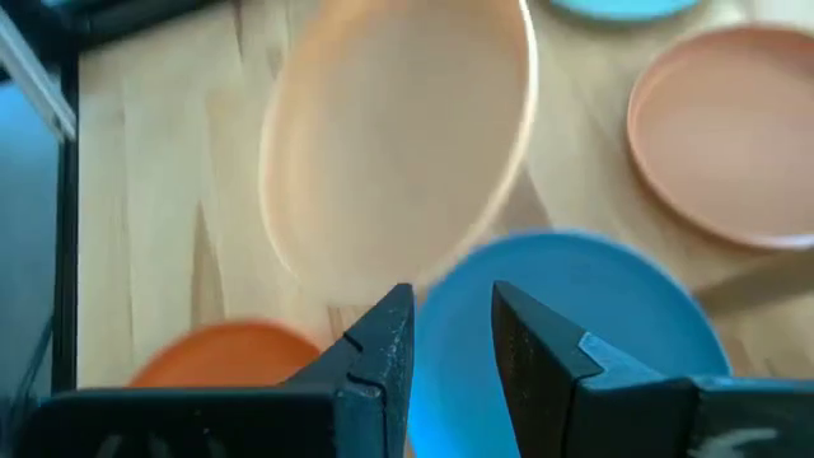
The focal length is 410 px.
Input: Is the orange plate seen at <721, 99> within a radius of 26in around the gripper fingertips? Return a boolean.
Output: true
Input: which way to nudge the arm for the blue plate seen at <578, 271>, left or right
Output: right
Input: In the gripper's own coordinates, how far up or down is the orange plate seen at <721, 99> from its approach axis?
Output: 1.5in up
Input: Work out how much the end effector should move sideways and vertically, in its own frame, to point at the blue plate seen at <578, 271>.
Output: 4.0in right, 2.8in down
